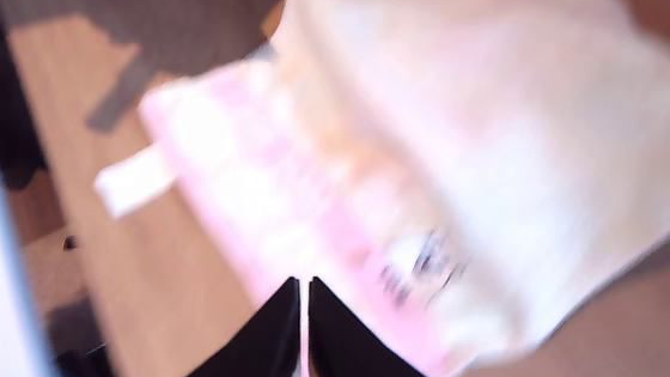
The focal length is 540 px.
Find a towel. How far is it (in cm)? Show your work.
Pixel: (443, 129)
Edge pixels: (271, 53), (635, 261)
Apparent size = √((635 - 271)² + (261 - 53)²) = 419 px
Actual size ≈ 22.7 cm
Distance = focal length × actual size / apparent size = 540 × 22.7 / 419 = 29.3 cm
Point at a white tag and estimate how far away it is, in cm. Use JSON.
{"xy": [138, 178], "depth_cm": 30.4}
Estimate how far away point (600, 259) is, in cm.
25.2
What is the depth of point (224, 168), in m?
0.30
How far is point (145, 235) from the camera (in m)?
0.28
